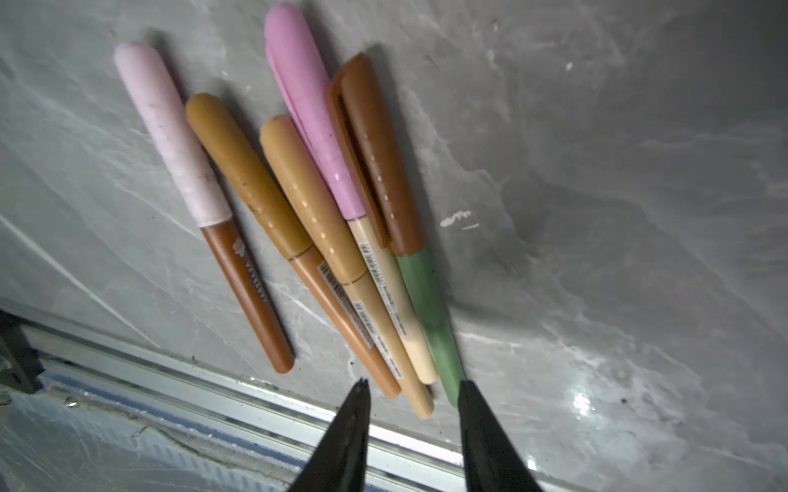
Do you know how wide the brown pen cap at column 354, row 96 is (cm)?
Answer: Around 1.5cm across.
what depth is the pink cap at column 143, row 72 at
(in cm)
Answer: The pink cap at column 143, row 72 sits about 8.9cm away.
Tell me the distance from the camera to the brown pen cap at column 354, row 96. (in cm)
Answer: 7.7cm, roughly.
